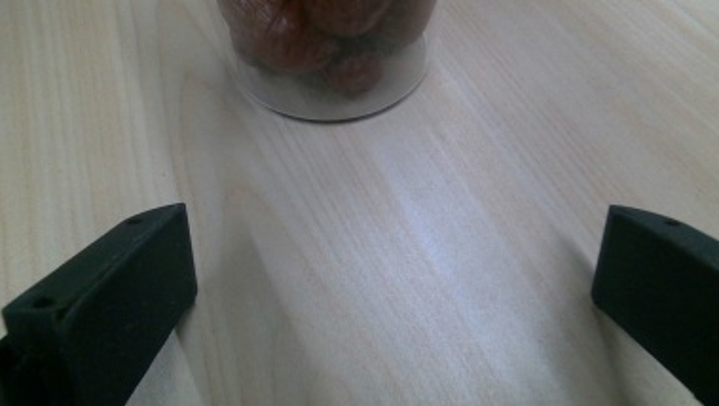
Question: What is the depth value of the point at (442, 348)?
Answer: ~4 in

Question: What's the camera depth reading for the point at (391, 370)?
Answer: ~4 in

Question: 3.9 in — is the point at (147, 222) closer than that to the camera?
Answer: yes

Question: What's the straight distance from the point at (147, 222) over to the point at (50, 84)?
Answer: ~3 in

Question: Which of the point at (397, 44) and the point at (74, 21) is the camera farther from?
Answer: the point at (74, 21)

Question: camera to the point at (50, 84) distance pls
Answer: ~5 in

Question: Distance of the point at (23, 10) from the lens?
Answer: ~5 in

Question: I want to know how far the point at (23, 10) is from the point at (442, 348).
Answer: ~7 in

